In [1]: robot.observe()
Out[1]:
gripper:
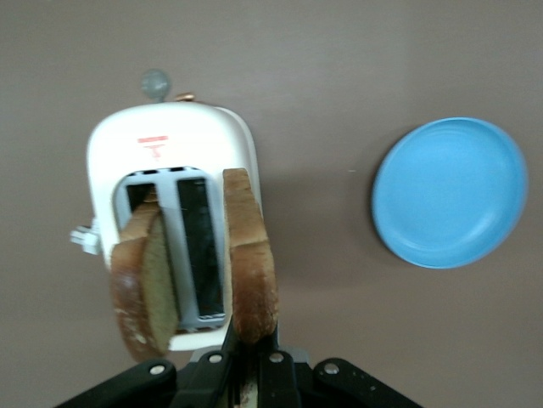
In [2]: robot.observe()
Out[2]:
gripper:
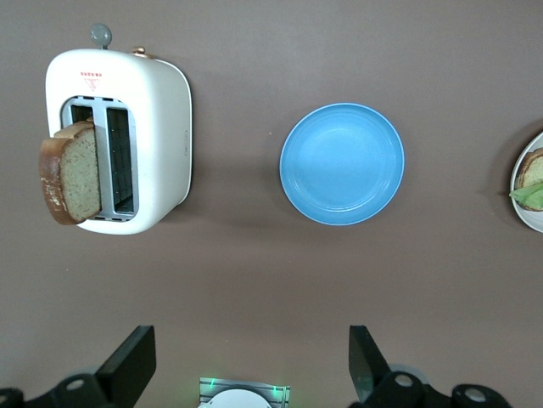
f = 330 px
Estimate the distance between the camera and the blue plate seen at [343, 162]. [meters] It's 0.542 m away.
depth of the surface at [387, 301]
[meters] It's 0.627 m away.
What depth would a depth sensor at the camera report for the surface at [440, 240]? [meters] Roughly 0.584 m.
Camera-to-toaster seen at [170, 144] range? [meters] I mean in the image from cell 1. The toaster seen at [170, 144] sits about 0.256 m away.
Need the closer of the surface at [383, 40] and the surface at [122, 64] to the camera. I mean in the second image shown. It's the surface at [122, 64].
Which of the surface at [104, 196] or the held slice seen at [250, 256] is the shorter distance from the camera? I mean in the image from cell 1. The held slice seen at [250, 256], it seems.
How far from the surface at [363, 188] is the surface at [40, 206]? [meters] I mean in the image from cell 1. 0.426 m
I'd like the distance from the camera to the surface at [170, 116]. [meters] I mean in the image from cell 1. Somewhere near 0.254 m.
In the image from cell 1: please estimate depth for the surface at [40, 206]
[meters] It's roughly 0.426 m from the lens.
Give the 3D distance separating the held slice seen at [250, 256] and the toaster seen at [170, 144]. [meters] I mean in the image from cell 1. Just about 0.162 m.
